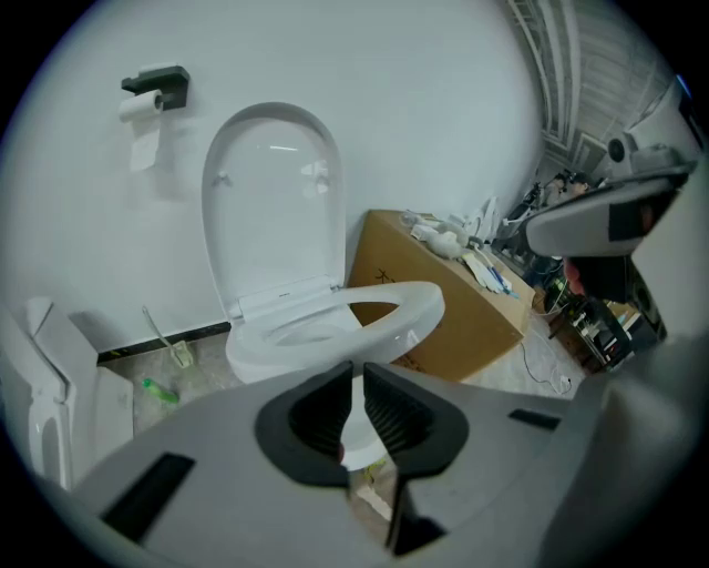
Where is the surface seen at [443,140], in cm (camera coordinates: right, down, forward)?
(48.4, -78.4, 68.9)

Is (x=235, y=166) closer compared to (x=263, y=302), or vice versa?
(x=235, y=166)

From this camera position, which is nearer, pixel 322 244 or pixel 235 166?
pixel 235 166

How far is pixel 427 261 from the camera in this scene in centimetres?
57.1

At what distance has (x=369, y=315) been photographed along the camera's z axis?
3.149 ft

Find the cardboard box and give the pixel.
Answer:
(465,322)

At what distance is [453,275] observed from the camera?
499mm

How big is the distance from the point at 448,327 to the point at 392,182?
703 millimetres

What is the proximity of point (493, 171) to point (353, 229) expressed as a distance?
60.55 inches

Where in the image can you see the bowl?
(249, 355)

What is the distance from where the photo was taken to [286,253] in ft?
1.51

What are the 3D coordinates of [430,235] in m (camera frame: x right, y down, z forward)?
(0.297, -0.186, 0.618)

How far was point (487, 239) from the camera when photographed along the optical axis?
1.59 metres

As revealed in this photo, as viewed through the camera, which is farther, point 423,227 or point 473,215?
point 473,215

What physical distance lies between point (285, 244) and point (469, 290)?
570mm

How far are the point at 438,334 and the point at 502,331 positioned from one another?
0.768ft

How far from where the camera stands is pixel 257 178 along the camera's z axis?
0.32m

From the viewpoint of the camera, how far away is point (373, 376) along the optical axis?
0.09 metres

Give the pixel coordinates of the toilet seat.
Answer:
(420,305)

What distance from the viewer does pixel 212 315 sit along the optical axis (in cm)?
67.7
